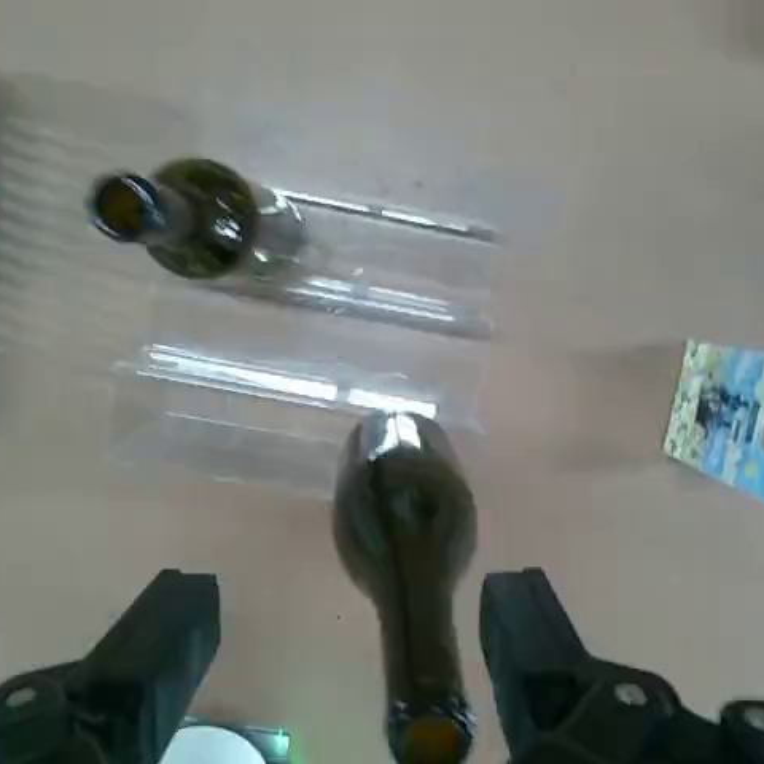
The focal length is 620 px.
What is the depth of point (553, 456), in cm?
63.7
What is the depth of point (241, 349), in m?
0.60
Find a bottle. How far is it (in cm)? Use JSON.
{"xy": [206, 223], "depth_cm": 32.9}
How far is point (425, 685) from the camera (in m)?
0.20
